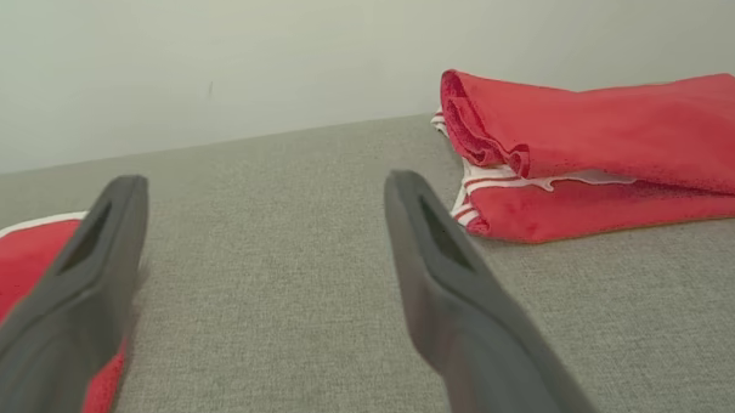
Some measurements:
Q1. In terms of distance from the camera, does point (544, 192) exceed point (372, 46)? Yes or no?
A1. No

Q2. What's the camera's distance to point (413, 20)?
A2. 62.3 cm

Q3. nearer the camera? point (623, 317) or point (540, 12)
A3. Point (623, 317)

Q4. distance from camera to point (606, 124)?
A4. 34.9 cm

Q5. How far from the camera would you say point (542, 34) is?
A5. 63.7 cm

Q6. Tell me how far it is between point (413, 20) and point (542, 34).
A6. 13.4 cm

